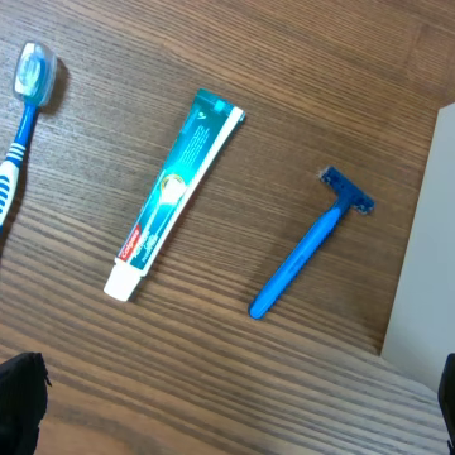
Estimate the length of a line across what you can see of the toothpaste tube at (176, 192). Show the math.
Actual size: about 14.2 cm
Edges: (123, 300), (223, 100)
Size in the image = sqrt((223 - 123)^2 + (300 - 100)^2) = 224 px
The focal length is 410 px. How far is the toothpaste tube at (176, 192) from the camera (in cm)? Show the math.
Depth = focal length * actual size / size in the image = 410 * 14.2 / 224 = 26.0 cm
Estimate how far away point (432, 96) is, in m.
0.29
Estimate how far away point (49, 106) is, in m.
0.26
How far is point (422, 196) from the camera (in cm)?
28.7
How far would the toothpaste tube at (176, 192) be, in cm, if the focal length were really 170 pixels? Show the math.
Depth = focal length * actual size / size in the image = 170 * 14.2 / 224 = 10.8 cm
